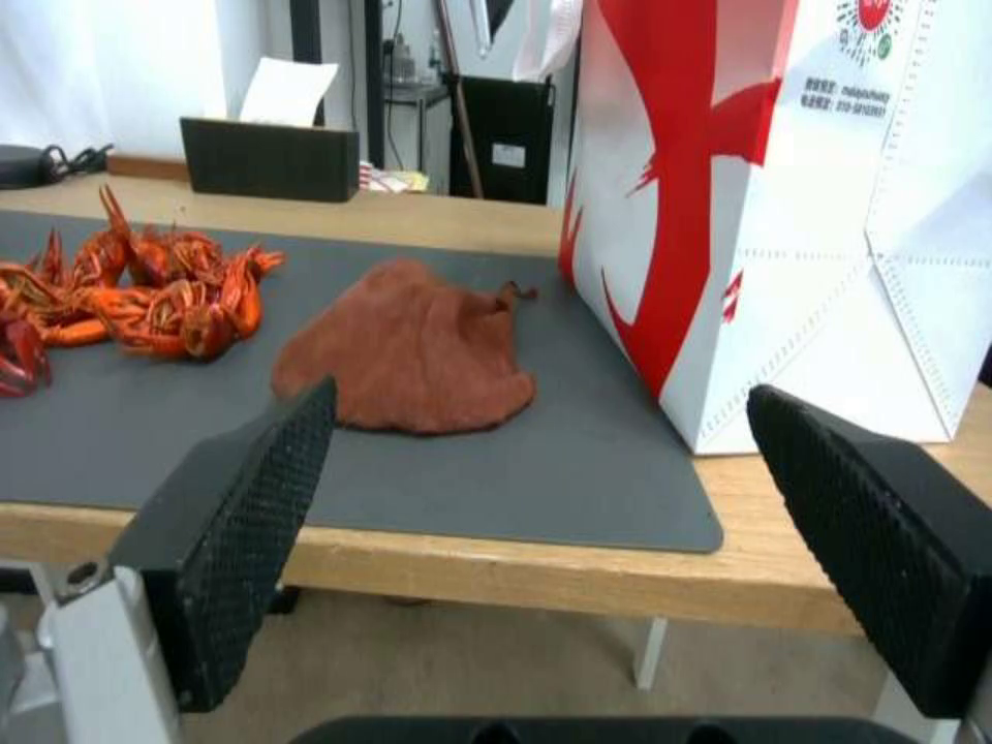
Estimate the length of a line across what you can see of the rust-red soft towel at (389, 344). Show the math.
Real span ≈ 15.3 cm
Edge pixels: (293, 337), (514, 354)
Apparent span = √((514 - 293)² + (354 - 337)²) = 222 px
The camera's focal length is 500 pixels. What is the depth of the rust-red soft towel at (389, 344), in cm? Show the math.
Depth = focal length · real span / apparent span = 500 · 15.3 / 222 = 34.5 cm
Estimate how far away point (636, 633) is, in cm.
116.4
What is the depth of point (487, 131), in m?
2.758
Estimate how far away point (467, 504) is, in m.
0.259
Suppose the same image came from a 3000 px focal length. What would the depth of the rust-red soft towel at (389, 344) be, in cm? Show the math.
Depth = focal length · real span / apparent span = 3000 · 15.3 / 222 = 206.8 cm
